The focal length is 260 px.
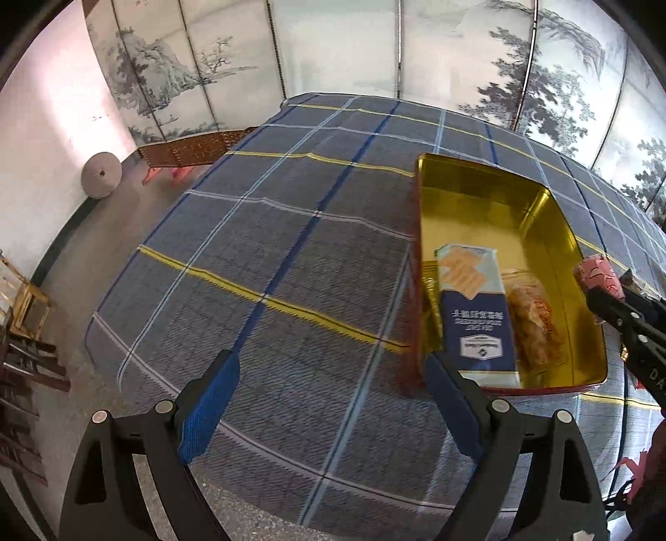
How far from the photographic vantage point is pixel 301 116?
0.430 m

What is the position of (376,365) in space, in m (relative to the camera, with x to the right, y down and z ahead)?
(0.032, 0.059, 0.177)

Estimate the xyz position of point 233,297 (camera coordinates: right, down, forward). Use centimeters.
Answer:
(-8.7, 1.3, 21.6)

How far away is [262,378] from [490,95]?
1.104 meters

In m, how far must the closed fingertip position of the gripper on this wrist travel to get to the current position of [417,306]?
0.061

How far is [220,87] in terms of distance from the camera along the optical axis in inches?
36.10

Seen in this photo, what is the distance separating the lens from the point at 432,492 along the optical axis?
0.120 meters

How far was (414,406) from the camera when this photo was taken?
158 mm

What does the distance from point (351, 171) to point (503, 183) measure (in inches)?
7.51

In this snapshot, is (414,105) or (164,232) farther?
(414,105)

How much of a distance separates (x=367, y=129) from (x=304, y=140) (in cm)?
11.0

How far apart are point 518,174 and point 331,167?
0.985ft

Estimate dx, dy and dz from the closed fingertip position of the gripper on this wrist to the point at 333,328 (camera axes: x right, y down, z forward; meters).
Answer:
(0.001, 0.000, 0.064)

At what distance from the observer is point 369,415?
0.517 ft

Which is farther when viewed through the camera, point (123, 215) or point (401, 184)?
point (123, 215)

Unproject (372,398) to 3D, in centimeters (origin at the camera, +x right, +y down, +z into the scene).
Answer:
(2.8, 8.0, 16.4)

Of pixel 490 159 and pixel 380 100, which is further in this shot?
pixel 380 100

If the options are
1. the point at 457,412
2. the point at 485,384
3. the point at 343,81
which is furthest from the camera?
the point at 343,81

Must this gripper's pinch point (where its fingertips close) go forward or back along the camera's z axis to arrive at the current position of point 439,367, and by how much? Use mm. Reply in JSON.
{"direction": "back", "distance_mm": 40}

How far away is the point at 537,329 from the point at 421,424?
11.9 cm

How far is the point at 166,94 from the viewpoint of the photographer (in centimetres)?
95.8

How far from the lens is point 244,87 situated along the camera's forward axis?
2.967 ft

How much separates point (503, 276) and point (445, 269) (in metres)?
0.072

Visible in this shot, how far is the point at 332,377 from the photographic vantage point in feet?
0.571

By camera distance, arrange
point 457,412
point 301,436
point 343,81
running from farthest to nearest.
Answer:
point 343,81 > point 301,436 > point 457,412

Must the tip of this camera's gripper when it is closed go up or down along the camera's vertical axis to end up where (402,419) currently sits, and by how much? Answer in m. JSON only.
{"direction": "down", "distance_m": 0.059}

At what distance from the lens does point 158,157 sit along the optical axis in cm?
145.3
